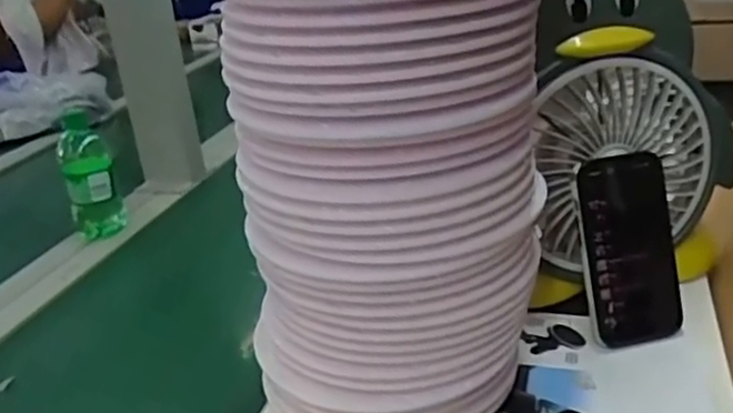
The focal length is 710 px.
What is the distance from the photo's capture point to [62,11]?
2253 millimetres

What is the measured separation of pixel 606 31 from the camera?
1.830 feet

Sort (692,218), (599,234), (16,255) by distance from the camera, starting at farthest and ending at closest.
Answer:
(16,255) > (692,218) > (599,234)

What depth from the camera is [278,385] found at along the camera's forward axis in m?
0.49

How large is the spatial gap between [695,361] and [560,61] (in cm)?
25.5

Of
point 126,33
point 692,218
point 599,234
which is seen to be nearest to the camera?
point 599,234

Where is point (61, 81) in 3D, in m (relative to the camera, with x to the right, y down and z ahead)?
(-0.566, -0.232, 1.317)

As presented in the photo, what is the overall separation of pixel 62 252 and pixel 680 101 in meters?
0.67

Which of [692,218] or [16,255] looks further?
[16,255]

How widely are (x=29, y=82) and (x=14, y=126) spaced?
8.9 centimetres

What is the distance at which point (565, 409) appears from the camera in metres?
0.51

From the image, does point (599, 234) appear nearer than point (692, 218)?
Yes

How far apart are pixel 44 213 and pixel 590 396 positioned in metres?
0.95

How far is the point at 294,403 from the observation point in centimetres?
48.1

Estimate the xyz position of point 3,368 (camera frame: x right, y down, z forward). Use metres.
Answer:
(-0.322, 0.143, 0.629)

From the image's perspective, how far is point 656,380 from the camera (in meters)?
0.53

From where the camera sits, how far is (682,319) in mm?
586

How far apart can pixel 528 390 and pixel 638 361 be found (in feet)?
0.30

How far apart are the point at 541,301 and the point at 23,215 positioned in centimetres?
87.8

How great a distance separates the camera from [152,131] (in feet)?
3.38

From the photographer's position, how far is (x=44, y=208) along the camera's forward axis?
1158 mm

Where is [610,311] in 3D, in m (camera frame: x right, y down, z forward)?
(0.195, 0.084, 0.566)
